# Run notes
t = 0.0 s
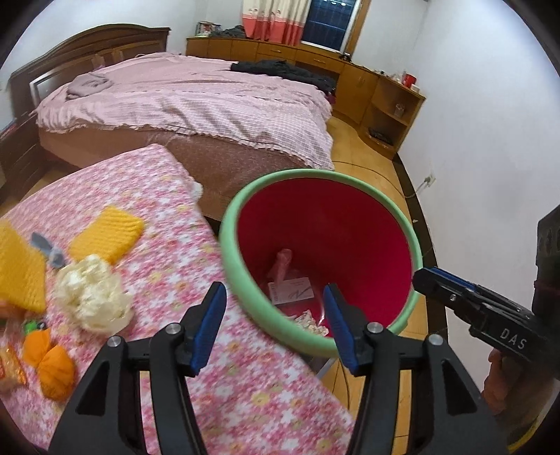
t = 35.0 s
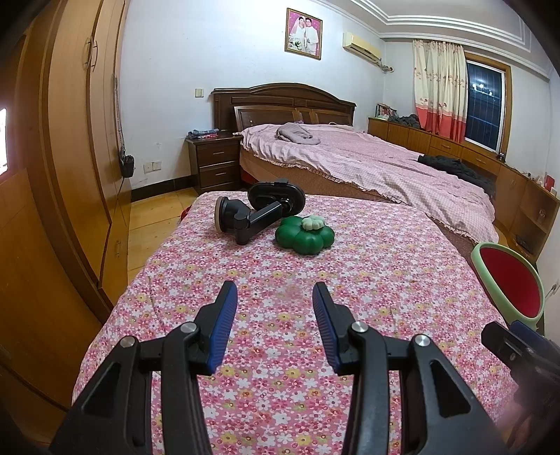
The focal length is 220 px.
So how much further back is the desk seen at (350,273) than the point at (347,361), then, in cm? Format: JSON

{"estimate_cm": 22.2}

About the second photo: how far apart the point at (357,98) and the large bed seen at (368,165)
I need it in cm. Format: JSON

{"estimate_cm": 250.0}

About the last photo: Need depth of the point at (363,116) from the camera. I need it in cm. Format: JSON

{"estimate_cm": 298.5}

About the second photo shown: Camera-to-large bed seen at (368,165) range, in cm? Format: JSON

{"estimate_cm": 107.0}

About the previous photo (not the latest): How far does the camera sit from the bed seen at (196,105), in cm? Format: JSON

{"estimate_cm": 59.8}

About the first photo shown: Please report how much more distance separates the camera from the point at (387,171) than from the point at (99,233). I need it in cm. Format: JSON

{"estimate_cm": 159.1}

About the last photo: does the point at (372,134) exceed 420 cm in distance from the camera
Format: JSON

{"estimate": false}

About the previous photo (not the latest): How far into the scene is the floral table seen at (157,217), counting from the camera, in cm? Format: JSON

{"estimate_cm": 21.3}

